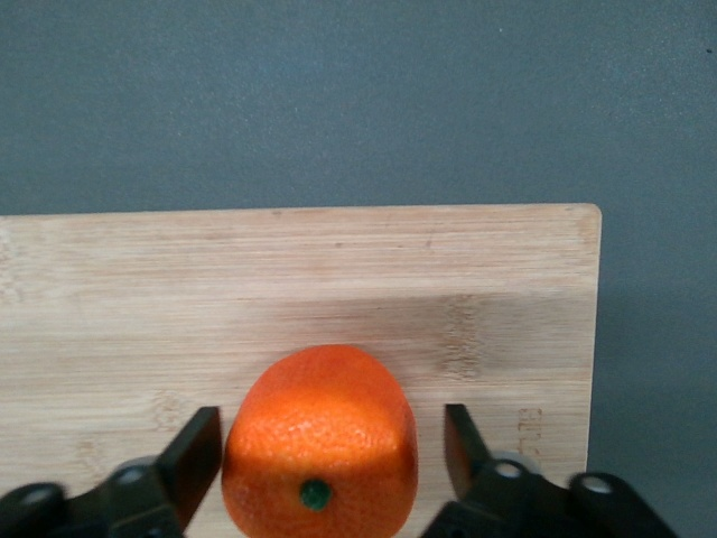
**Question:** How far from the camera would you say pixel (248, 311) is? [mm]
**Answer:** 176 millimeters.

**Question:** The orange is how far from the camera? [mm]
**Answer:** 123 millimeters.

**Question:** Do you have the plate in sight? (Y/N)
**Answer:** N.

